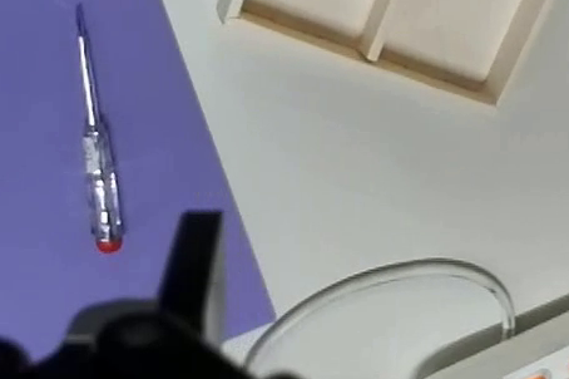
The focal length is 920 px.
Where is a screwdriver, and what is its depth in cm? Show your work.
Pixel: (95, 133)
Edge pixels: (83, 11), (109, 253)
Size in the image = √((109 − 83)² + (253 − 11)²) = 243 px
Real size ≈ 14.0 cm
Distance = focal length × real size ÷ size in the image = 920 × 14.0 ÷ 243 = 53.0 cm
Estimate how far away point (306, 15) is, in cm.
53.0
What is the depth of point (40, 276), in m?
0.54
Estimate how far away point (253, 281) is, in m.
0.58
